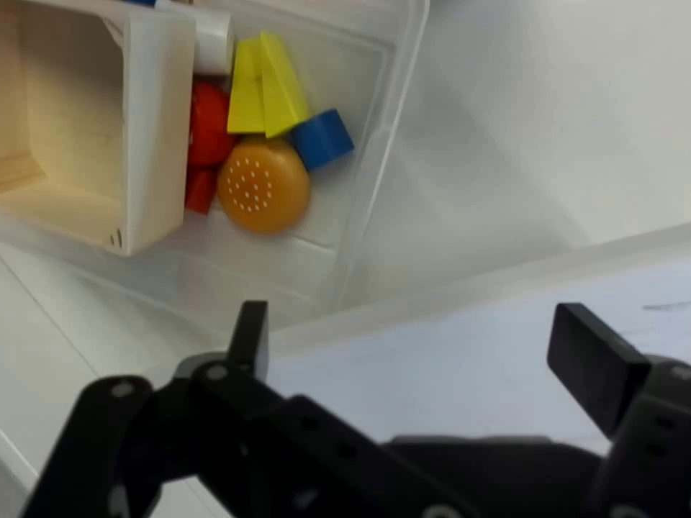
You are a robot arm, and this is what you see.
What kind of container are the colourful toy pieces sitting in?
A clear plastic bin

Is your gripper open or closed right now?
My gripper is open, with its two black fingers spread wide apart.

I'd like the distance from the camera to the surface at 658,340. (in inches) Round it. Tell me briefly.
It's roughly 10 in from the lens.

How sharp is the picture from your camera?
The picture is somewhat soft and slightly blurry, though the main objects are still easy to make out.

